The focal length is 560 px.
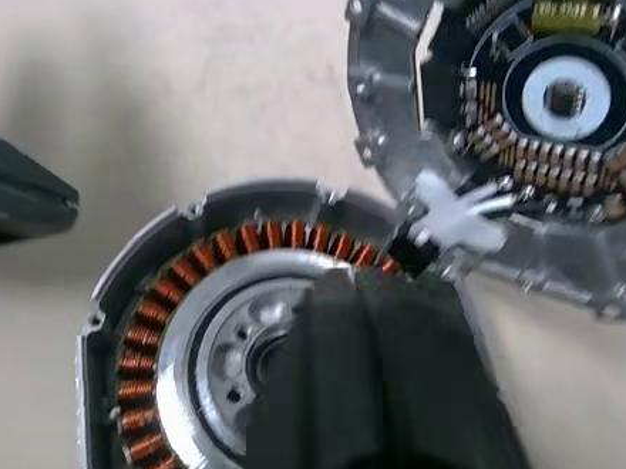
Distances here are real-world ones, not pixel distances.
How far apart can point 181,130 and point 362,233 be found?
2.81 inches

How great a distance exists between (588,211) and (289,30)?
12.9cm

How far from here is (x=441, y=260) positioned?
14.0cm

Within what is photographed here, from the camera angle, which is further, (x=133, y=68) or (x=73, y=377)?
(x=133, y=68)

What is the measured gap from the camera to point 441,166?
0.425 feet

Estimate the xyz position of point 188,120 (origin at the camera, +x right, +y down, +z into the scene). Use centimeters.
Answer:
(-4.1, -3.7, 18.1)

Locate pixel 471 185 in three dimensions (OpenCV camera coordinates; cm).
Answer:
(3.6, -1.1, 12.9)

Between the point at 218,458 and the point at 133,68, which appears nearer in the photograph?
the point at 218,458

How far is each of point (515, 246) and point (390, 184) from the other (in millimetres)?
32

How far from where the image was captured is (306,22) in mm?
207

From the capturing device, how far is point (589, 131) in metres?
0.11

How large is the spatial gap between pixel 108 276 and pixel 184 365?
0.085ft

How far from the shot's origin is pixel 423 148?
0.13 m

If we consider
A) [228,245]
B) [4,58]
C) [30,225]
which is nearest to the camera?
[30,225]

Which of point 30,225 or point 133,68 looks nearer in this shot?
point 30,225

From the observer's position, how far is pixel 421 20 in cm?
11.4

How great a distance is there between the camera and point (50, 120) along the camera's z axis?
0.568 feet

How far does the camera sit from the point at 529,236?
0.12 metres

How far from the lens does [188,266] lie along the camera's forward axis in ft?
0.45

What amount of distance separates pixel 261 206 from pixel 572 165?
72 millimetres

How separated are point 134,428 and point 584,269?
0.329 ft

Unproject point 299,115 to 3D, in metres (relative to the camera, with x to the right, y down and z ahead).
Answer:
(-0.005, -0.040, 0.188)

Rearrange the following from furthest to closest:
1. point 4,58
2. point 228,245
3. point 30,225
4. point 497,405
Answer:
point 4,58 > point 228,245 > point 30,225 > point 497,405
